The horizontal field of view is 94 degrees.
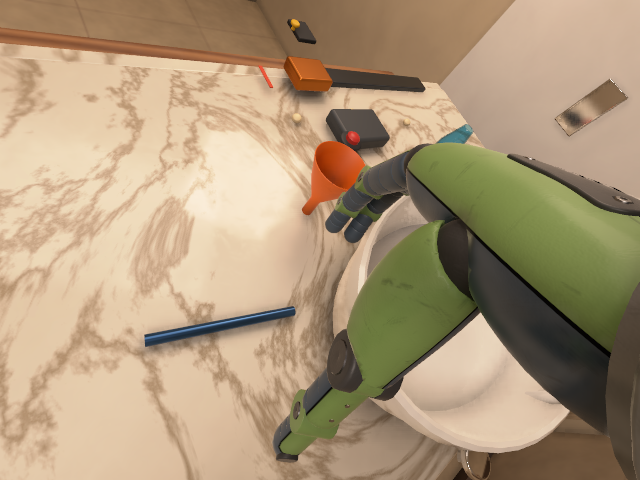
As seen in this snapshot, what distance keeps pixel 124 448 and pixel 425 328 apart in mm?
348

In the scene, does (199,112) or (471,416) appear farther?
(199,112)

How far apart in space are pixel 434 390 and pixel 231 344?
0.295m

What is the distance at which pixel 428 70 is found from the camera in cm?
136.0

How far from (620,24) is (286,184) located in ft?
3.583

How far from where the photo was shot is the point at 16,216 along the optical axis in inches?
13.07

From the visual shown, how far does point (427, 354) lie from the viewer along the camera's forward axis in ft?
0.291

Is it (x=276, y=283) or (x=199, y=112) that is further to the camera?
(x=199, y=112)

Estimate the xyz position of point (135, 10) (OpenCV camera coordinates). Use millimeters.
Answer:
(-1033, -1285, 1679)

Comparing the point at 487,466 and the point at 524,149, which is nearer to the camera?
the point at 487,466

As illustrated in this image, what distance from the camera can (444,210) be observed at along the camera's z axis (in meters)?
0.085

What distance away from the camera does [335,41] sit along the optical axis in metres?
1.748

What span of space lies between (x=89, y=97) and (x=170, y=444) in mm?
469

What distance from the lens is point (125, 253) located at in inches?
14.33

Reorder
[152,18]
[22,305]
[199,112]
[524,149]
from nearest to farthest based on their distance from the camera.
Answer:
[22,305] → [199,112] → [524,149] → [152,18]

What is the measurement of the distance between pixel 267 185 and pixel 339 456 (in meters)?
0.400

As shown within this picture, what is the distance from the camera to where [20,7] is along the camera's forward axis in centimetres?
137.1

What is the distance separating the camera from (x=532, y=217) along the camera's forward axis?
2.38 inches

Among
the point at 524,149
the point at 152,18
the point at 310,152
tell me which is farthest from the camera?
the point at 152,18

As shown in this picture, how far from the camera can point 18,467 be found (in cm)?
25.5

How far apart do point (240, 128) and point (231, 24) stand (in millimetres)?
1983

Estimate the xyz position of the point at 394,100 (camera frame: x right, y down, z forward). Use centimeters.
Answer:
(20.6, -38.6, 82.9)

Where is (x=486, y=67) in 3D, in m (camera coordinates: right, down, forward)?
(0.629, -0.652, 1.134)
